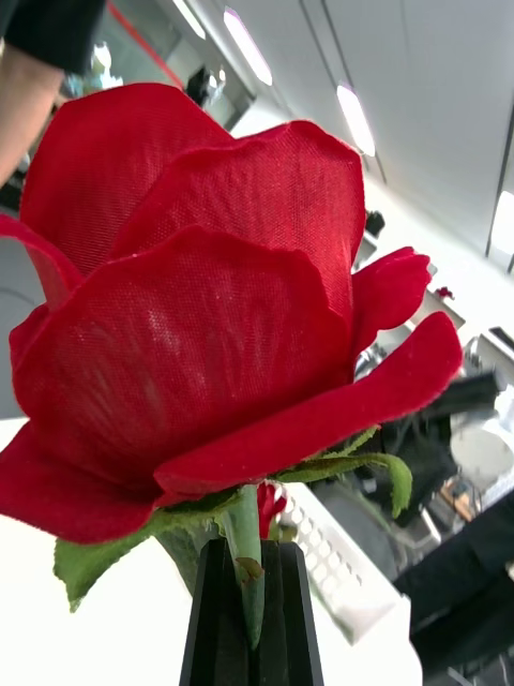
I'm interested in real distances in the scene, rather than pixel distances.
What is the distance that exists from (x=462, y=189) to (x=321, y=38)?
2135mm

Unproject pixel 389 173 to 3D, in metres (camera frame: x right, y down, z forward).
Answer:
(1.802, -2.284, 5.603)

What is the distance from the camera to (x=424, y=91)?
3647mm

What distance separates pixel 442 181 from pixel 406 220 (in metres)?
1.019

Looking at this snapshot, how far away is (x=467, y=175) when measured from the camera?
423.1 centimetres

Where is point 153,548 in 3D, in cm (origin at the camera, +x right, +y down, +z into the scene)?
(-14.0, 28.4, 57.7)

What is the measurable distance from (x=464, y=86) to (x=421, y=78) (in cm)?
45.2

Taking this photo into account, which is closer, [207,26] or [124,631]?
[124,631]

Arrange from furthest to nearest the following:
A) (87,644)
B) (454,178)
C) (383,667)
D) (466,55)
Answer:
(454,178) → (466,55) → (383,667) → (87,644)

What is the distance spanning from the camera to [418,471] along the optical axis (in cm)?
51.0

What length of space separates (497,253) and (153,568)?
18.524 feet

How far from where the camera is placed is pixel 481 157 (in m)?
3.817

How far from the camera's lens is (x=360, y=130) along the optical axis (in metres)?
5.130

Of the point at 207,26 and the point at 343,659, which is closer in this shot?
the point at 343,659

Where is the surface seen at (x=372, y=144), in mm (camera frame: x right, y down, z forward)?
(1477, -2509, 5255)

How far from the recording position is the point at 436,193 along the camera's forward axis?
5.084m

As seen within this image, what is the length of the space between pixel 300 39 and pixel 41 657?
5.459 m

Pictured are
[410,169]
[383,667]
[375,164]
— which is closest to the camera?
[383,667]

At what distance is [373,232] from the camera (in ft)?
18.915

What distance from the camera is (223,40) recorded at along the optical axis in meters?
5.792

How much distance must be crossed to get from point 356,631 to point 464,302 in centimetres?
528.2

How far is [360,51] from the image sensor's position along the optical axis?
3869 millimetres

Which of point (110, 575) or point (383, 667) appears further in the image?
point (383, 667)
